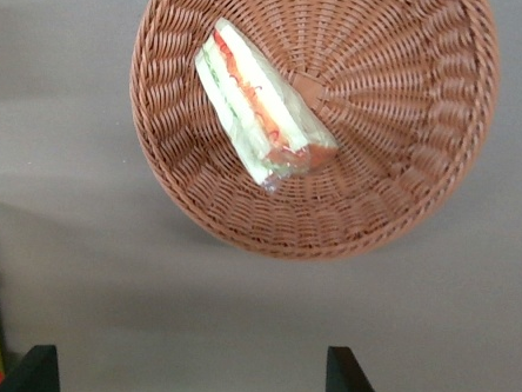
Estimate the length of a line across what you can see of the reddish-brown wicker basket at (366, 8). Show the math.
True size ≈ 29.0 cm
Edge pixels: (131, 88), (496, 88)
Size in the image = 496 - 131 = 365 px
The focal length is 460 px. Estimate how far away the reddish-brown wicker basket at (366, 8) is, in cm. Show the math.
Distance from the camera = focal length * true size / size in the image = 460 * 29.0 / 365 = 36.5 cm
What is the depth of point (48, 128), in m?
0.46
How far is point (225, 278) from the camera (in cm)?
49.9
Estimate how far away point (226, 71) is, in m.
0.36
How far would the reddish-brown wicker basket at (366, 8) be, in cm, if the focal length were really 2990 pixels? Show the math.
Distance from the camera = focal length * true size / size in the image = 2990 * 29.0 / 365 = 237.6 cm
